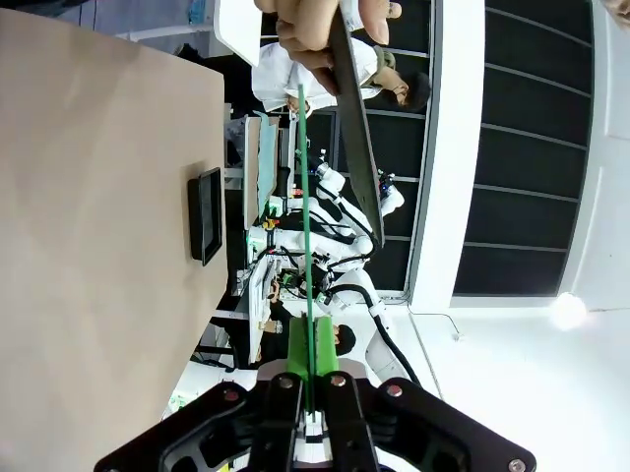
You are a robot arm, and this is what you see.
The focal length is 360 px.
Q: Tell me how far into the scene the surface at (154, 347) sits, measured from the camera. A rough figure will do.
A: 0.5m.
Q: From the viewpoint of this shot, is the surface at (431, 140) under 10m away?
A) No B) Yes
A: B
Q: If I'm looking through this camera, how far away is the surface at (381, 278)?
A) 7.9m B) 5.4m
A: B
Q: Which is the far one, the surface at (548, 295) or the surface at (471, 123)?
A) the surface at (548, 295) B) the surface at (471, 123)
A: A
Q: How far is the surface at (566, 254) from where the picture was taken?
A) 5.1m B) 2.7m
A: A
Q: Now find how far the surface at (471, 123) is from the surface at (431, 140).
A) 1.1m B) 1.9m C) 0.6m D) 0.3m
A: C
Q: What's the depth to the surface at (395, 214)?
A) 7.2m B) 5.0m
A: B
